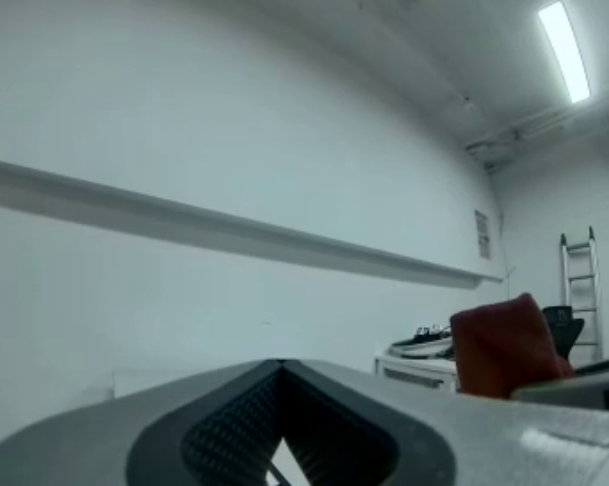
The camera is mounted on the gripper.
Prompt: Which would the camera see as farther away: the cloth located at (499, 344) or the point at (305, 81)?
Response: Farther: the point at (305, 81)

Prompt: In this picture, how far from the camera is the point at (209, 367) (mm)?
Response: The point at (209, 367) sits about 1108 mm away.

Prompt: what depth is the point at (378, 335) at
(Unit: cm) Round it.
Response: The point at (378, 335) sits about 175 cm away.

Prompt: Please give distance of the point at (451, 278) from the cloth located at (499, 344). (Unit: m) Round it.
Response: Roughly 2.64 m.

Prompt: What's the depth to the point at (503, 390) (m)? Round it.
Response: I'd estimate 0.15 m.

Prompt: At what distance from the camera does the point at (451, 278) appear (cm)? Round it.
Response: Depth: 245 cm.

